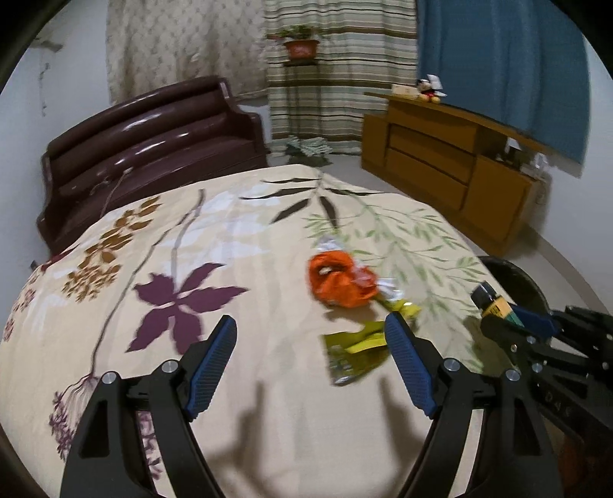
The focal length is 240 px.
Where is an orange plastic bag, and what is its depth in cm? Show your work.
Location: (339, 282)
Edge pixels: (309, 279), (377, 279)
Size in pixels = 377 - 309 = 68 px
Real size ≈ 5.2 cm
Distance from the camera = focal length * real size / size in pixels = 240 * 5.2 / 68 = 18.4 cm
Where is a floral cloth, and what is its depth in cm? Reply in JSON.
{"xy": [145, 284], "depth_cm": 21.1}
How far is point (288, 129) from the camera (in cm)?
200.6
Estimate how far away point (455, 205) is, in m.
1.17
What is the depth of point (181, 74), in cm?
140.8
